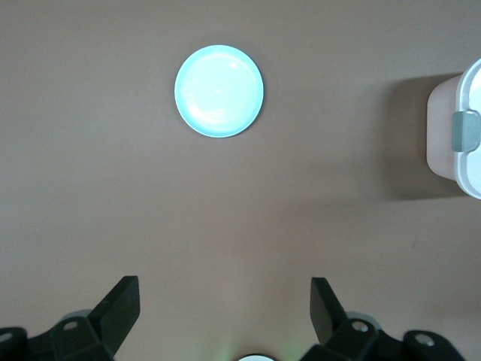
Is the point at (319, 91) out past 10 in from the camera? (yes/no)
Yes.
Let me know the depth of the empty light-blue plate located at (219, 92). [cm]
61.3 cm.
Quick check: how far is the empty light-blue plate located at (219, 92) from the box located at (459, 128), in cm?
43.9 cm.
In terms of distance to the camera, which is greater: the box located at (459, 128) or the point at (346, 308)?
The point at (346, 308).
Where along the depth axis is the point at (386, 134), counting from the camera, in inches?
24.3 in.
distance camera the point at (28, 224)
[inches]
27.1 in.
